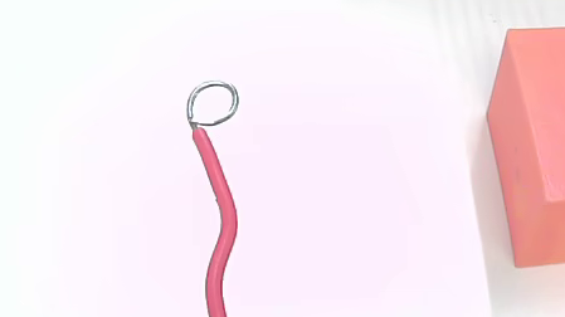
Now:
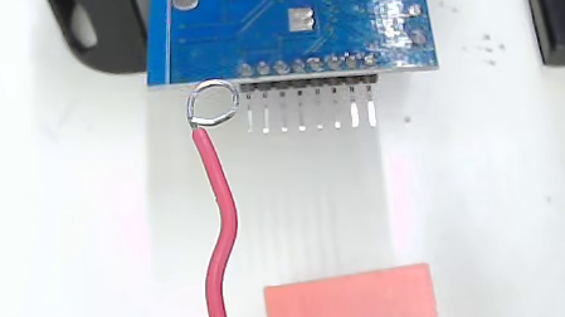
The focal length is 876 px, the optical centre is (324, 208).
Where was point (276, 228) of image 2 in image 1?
[482, 26]
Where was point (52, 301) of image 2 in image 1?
[221, 82]
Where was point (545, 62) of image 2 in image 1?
out of view
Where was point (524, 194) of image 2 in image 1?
out of view
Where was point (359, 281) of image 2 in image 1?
out of view
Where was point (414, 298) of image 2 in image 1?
out of view
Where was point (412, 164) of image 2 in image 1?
out of view
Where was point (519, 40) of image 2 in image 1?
out of view
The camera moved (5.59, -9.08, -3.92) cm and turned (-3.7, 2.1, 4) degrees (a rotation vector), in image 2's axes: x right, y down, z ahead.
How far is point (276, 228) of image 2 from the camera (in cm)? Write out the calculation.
In image 1: (482, 26)
Lens distortion: too large to triangulate
Depth by eye ~ 32.2 cm
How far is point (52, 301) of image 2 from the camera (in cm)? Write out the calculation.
In image 1: (221, 82)
Lens distortion: too large to triangulate
Depth by eye ~ 31.2 cm
